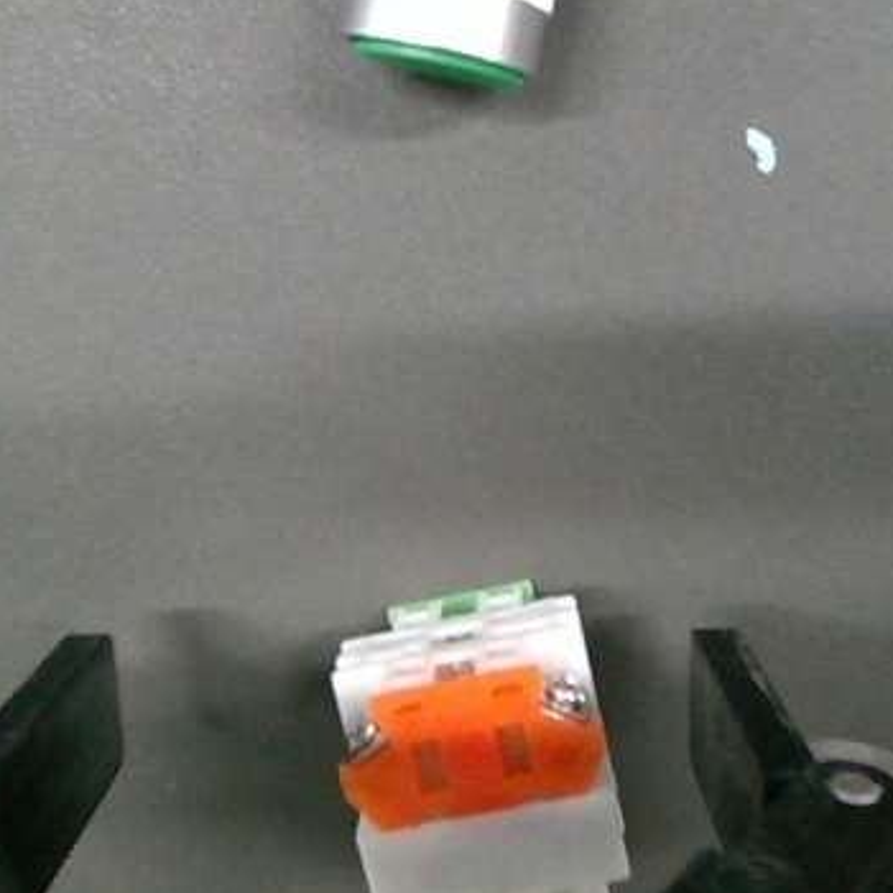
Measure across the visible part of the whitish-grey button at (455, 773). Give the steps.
Real span ≈ 3.6 cm
Edge pixels: (345, 796), (605, 744)
Apparent span = √((605 - 345)² + (796 - 744)²) = 265 px
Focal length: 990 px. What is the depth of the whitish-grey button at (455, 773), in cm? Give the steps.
Distance from the camera = focal length × real span / apparent span = 990 × 3.6 / 265 = 13.4 cm
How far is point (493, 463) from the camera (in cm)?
15.9
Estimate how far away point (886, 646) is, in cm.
16.3
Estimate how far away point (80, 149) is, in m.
0.152
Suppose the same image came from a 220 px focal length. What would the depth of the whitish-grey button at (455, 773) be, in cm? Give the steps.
Distance from the camera = focal length × real span / apparent span = 220 × 3.6 / 265 = 3.0 cm
